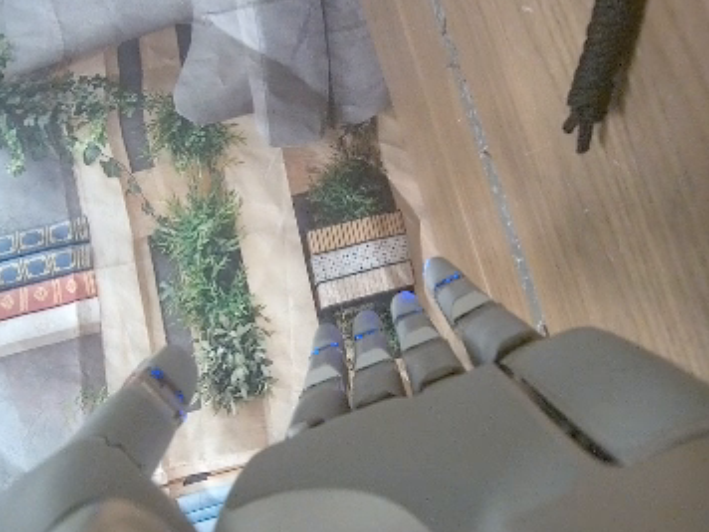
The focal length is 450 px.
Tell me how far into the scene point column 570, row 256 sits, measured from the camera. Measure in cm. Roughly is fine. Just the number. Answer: 22
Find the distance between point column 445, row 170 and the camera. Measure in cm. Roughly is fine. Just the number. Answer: 41
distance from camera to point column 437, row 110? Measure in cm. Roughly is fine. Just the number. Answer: 38
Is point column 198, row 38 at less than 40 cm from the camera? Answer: No.
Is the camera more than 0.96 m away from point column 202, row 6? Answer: No.
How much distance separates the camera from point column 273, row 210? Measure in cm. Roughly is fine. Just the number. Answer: 55
